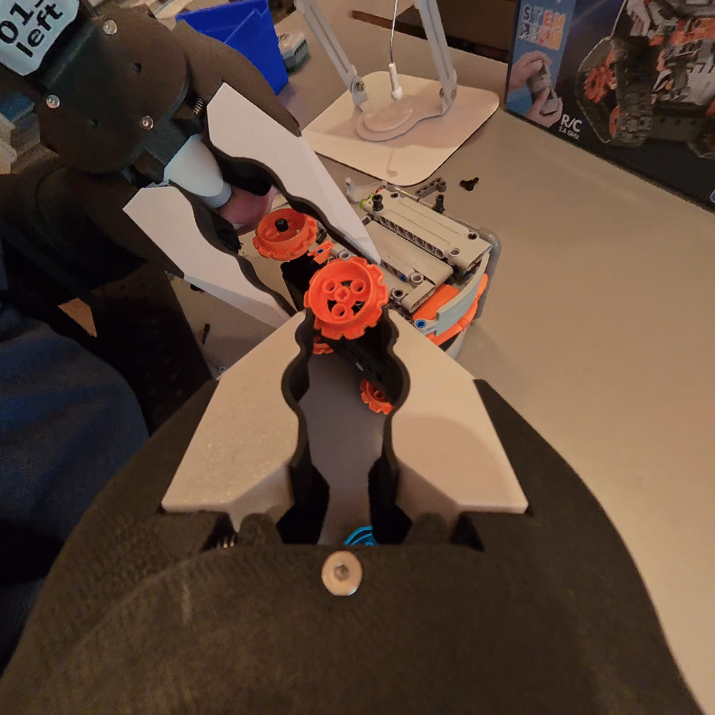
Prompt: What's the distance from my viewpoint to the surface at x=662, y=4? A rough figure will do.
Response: Approximately 22 centimeters.

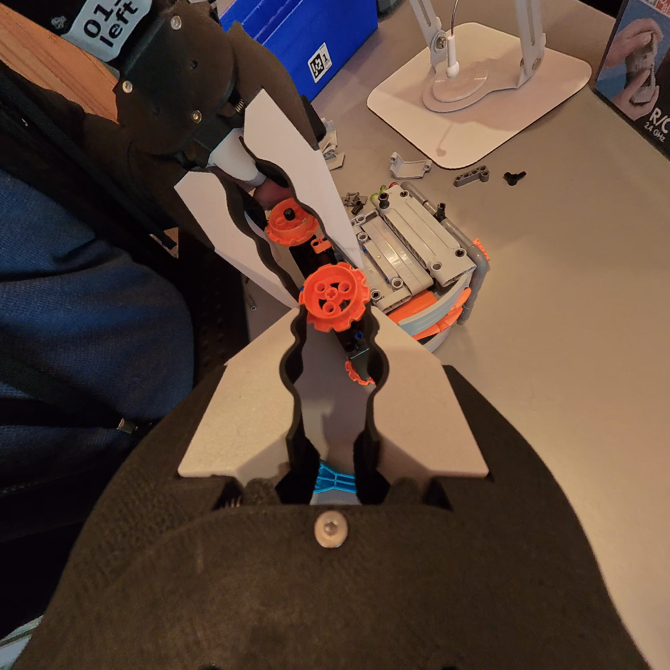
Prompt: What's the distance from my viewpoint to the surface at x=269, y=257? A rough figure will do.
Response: Approximately 17 centimeters.

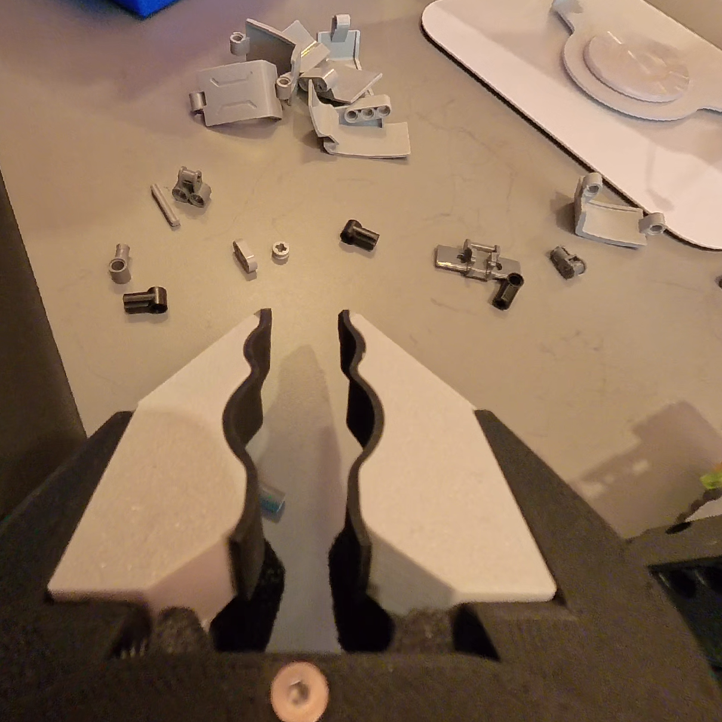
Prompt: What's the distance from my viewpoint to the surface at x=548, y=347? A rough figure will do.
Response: Approximately 21 centimeters.

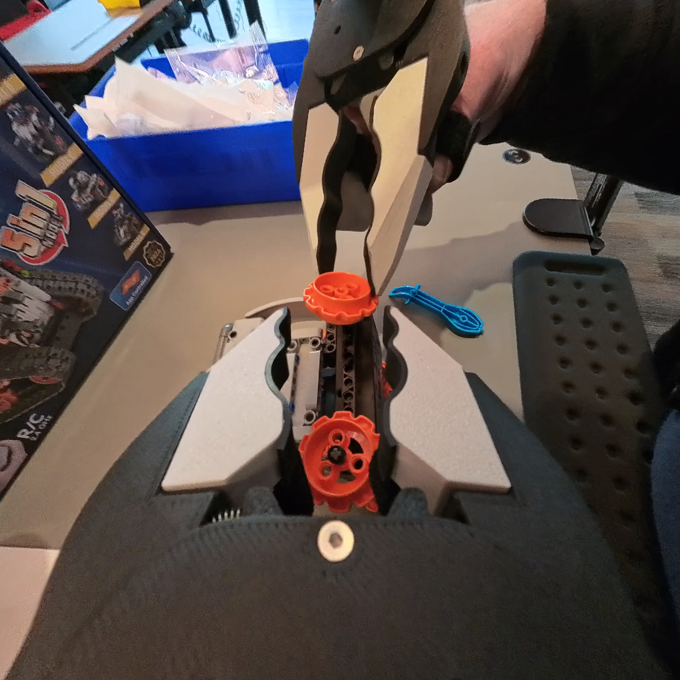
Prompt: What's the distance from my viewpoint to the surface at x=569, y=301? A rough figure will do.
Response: Approximately 27 centimeters.

